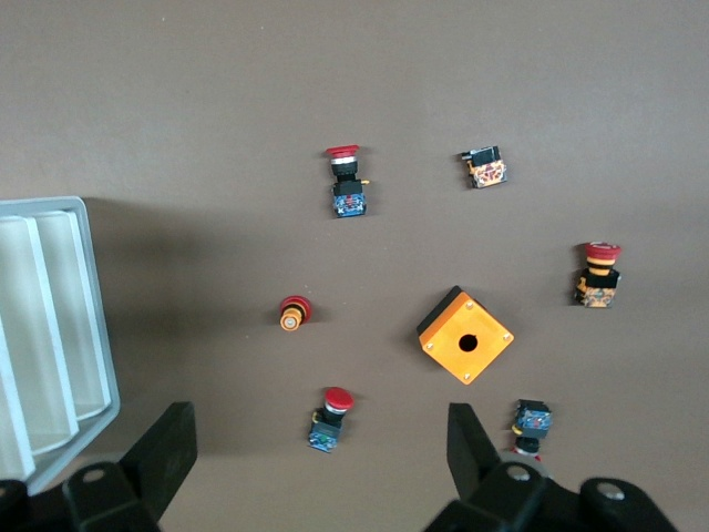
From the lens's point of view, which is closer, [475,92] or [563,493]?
[563,493]

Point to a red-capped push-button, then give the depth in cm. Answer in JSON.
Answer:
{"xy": [329, 419], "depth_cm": 54.6}

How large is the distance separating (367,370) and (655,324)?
369mm

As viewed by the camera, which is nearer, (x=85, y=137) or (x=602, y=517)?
(x=602, y=517)

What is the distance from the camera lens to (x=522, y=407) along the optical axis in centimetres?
55.4

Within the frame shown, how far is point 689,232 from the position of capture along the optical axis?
1.677ft

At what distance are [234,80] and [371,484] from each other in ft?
1.794

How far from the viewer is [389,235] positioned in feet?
1.686

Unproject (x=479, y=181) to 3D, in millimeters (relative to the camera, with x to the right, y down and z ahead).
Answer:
(134, -99, 472)

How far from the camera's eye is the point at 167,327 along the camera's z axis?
0.543 metres

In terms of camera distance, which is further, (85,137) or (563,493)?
(85,137)

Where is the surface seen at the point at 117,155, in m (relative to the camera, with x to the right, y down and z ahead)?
(-0.278, -0.134, 0.495)

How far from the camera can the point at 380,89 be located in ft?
1.564

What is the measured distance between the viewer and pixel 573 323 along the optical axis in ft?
1.766

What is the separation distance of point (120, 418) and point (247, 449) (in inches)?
6.91

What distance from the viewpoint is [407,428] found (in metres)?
0.574

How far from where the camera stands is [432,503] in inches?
23.69

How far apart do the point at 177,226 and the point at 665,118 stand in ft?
1.895
